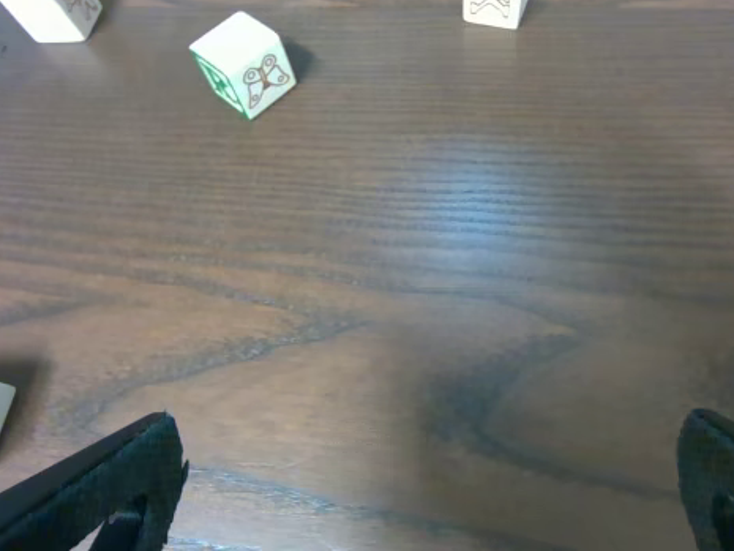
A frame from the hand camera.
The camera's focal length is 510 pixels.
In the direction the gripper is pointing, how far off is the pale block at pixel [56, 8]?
The pale block at pixel [56, 8]: 0.214 metres.
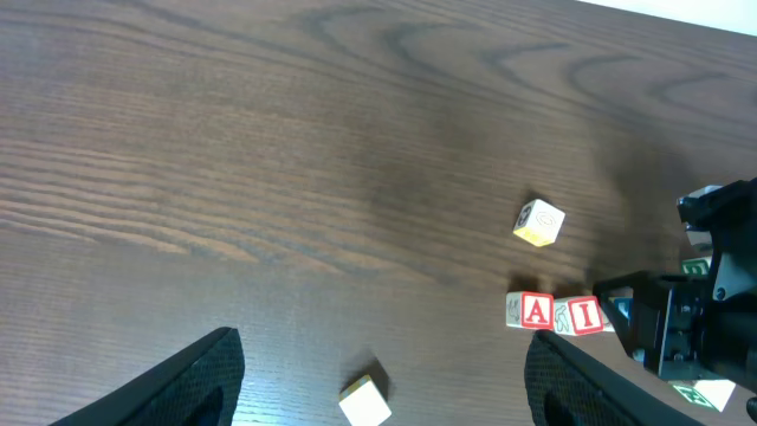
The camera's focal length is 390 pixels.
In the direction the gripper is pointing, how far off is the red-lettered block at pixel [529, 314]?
The red-lettered block at pixel [529, 314]: 0.184 metres.
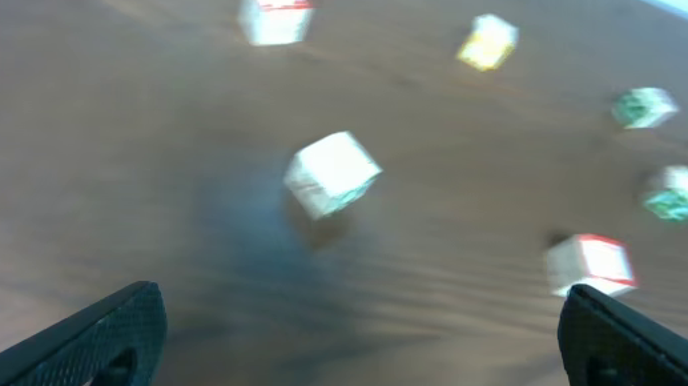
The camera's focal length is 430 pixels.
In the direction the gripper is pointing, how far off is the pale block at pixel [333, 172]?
The pale block at pixel [333, 172]: 0.123 metres.
